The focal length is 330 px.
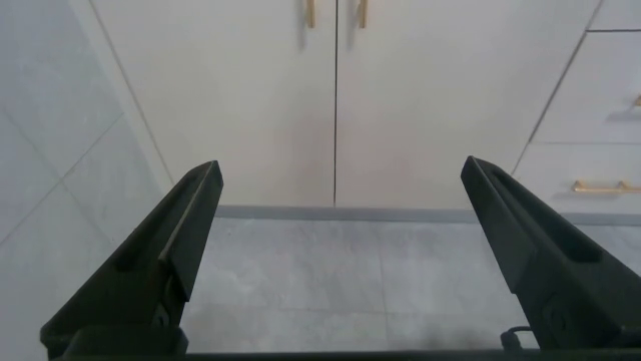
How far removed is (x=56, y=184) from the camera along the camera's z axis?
513 mm

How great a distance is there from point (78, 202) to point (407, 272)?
0.755 m

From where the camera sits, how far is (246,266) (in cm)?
90.1

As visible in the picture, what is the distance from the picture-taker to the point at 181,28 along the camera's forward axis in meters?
0.562

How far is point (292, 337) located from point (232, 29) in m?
0.660

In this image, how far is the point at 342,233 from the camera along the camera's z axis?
3.211ft

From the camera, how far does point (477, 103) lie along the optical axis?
642 mm

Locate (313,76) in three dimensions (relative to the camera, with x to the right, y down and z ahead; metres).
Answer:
(-0.008, -0.201, 0.616)

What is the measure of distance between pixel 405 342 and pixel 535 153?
1.704ft

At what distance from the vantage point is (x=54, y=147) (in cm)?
51.1

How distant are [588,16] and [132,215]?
0.941 m

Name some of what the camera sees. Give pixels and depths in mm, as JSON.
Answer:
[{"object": "double cupboard doors", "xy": [336, 90], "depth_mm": 635}]

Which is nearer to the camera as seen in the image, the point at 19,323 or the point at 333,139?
the point at 19,323

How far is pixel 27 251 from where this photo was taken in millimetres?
465

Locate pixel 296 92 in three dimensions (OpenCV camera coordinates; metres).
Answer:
(-0.042, -0.178, 0.642)

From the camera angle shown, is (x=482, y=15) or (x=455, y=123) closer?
(x=482, y=15)

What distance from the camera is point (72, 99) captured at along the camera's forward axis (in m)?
0.547

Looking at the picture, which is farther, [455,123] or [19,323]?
[455,123]
